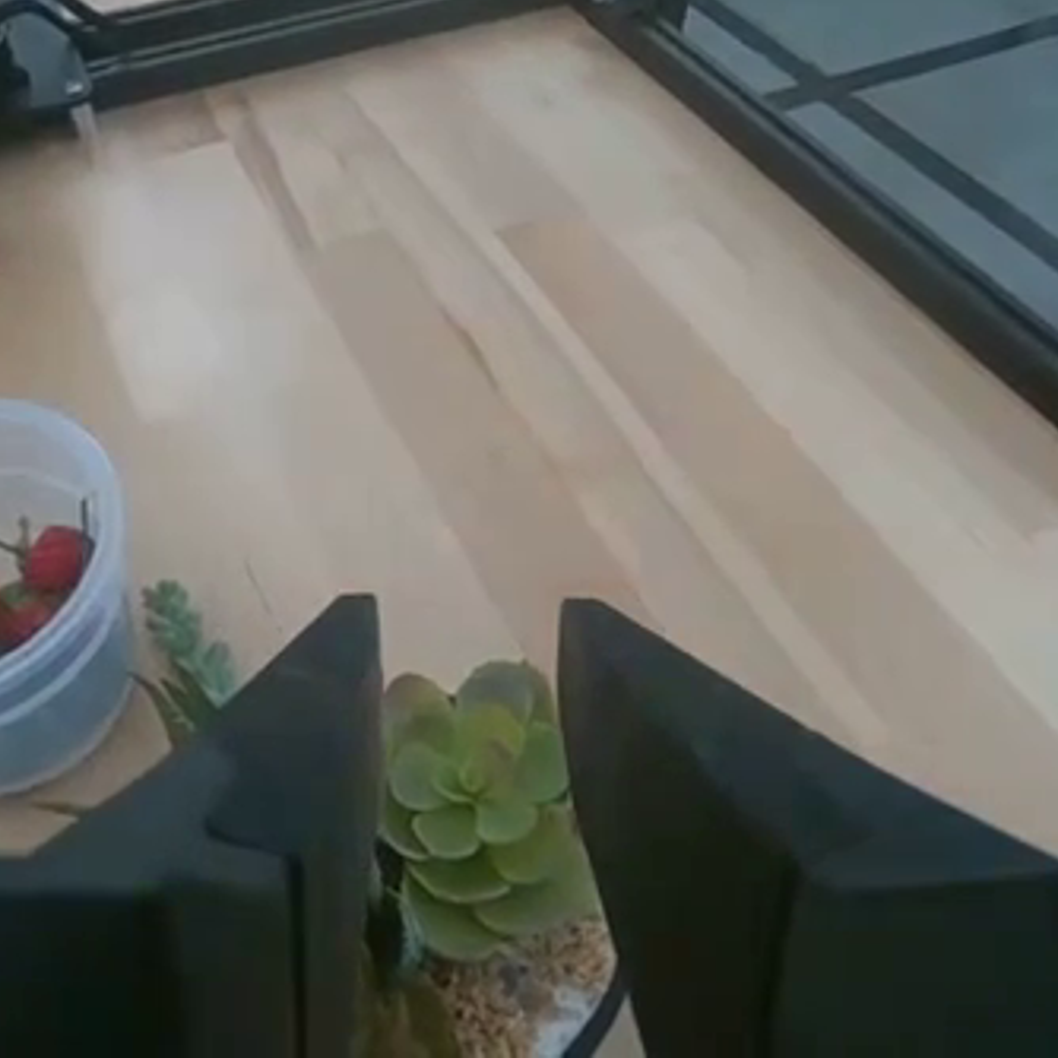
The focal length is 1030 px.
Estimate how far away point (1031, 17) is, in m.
2.56
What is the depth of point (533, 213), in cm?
50.7
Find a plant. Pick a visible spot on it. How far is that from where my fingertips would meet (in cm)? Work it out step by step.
Where the fingertips would meet: pixel (482, 663), depth: about 10.9 cm
Plant: pixel (473, 803), depth: about 23.4 cm
Ahead = object depth - fingertip depth = 23.4 - 10.9 = 12.5 cm
Right of the fingertips: about 1.0 cm
Down from the fingertips: about 5.3 cm
Total distance = sqrt(ahead^2 + right^2 + down^2) = sqrt(12.5^2 + 1.0^2 + 5.3^2) = 13.6 cm
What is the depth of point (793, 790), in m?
0.06
